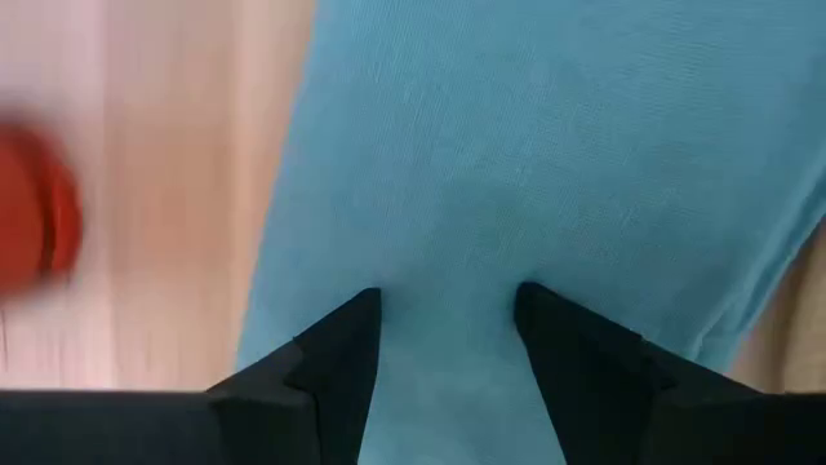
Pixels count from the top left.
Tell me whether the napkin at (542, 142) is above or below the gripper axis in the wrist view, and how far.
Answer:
Up: 0.043 meters.
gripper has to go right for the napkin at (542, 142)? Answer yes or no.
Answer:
Yes.
